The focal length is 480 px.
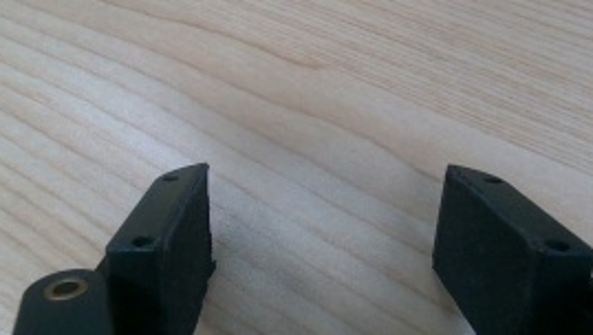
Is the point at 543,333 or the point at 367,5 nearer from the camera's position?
the point at 543,333

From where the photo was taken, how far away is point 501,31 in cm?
14.5

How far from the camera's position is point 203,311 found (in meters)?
0.101

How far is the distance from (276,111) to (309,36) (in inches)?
1.13

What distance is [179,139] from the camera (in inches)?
4.81

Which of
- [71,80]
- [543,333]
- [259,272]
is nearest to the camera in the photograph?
[543,333]

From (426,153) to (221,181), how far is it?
52 millimetres

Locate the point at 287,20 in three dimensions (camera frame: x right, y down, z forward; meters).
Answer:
(-0.003, -0.044, 0.144)

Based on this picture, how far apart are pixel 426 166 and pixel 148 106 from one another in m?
0.074

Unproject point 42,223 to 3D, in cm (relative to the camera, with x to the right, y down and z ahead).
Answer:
(-6.0, 1.3, 10.9)

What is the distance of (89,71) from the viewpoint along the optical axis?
13.3cm

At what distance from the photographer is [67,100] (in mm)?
127

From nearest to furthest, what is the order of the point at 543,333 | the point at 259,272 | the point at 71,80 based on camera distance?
1. the point at 543,333
2. the point at 259,272
3. the point at 71,80

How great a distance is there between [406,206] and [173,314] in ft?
0.216

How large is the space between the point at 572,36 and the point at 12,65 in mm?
162

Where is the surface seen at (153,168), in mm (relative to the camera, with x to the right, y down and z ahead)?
(-36, 0, 118)

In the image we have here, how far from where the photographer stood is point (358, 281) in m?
0.105

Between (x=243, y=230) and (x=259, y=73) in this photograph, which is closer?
(x=243, y=230)

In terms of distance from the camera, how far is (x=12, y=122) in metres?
0.123

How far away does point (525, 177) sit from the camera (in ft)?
0.395

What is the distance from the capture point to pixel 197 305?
0.286 ft

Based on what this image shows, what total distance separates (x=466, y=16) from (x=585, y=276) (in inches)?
3.99

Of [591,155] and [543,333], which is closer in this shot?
[543,333]
